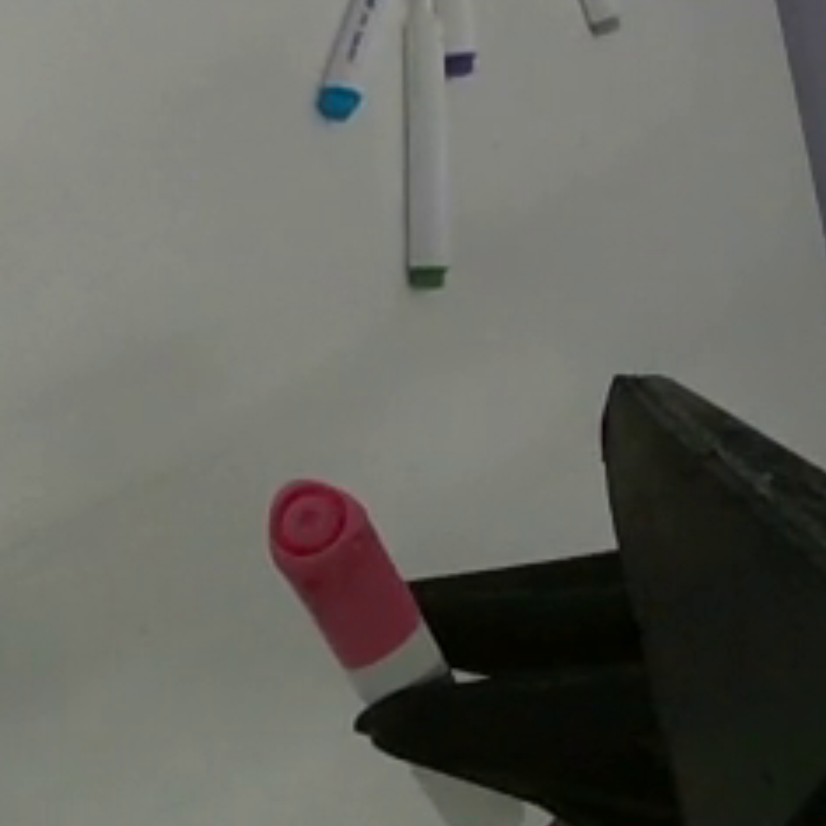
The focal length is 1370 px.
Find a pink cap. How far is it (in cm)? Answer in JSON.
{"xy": [327, 551], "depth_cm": 16.7}
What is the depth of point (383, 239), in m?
0.453
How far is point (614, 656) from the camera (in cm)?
18.7
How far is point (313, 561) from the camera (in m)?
0.167
